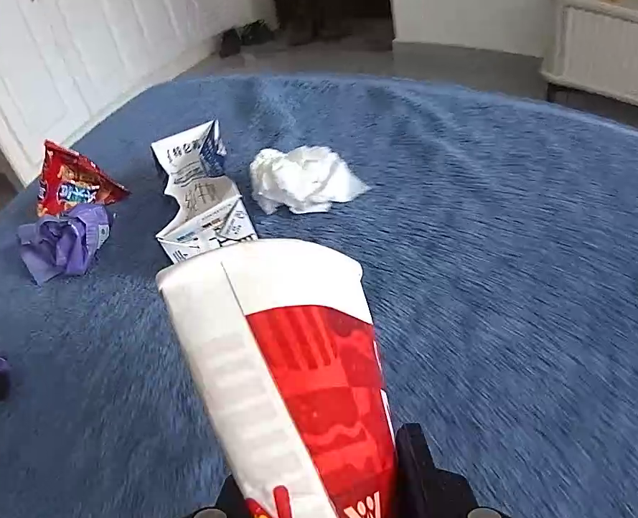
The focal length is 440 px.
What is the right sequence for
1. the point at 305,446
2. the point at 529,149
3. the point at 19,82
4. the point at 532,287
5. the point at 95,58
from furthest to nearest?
1. the point at 95,58
2. the point at 19,82
3. the point at 529,149
4. the point at 532,287
5. the point at 305,446

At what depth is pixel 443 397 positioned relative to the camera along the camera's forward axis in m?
0.17

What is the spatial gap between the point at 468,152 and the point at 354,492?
0.25 meters

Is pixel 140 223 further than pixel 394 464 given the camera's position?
Yes

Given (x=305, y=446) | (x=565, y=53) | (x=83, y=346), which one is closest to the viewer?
(x=305, y=446)

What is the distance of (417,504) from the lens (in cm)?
7.7

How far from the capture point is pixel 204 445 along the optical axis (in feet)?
0.56

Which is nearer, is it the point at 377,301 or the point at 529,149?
the point at 377,301

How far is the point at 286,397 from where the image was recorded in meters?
0.08

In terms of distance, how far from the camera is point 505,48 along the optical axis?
53.39 inches

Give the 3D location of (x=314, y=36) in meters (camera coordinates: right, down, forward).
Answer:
(-0.035, -1.109, 1.997)

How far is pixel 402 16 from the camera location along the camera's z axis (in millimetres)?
1500

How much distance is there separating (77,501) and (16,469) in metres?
0.05

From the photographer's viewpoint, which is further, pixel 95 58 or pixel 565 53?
pixel 95 58

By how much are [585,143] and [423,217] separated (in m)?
0.15

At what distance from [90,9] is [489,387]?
2067 millimetres

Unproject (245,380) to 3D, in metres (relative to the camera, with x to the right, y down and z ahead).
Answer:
(-0.014, 0.023, 0.081)

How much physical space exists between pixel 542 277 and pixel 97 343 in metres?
0.24

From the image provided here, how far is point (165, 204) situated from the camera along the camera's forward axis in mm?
308

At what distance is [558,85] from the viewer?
116.2cm

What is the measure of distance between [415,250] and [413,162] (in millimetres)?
83

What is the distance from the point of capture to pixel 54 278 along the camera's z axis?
0.28 meters

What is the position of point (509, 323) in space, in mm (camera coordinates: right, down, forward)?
(85, 27, 183)
